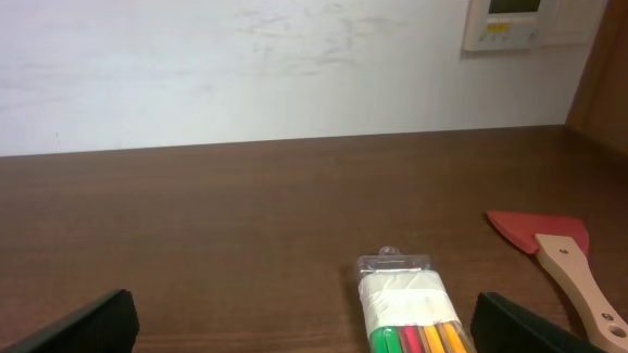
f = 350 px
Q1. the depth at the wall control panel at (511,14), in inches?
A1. I'd say 22.4 in.

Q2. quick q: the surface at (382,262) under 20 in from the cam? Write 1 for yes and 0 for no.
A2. 1

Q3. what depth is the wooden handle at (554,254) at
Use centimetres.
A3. It's 34.0 cm away.

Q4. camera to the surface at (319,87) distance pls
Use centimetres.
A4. Depth: 59.5 cm.

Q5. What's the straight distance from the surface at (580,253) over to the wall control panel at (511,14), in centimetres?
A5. Around 40.5 cm, point to point.

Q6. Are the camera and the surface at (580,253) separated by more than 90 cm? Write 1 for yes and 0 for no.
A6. 0

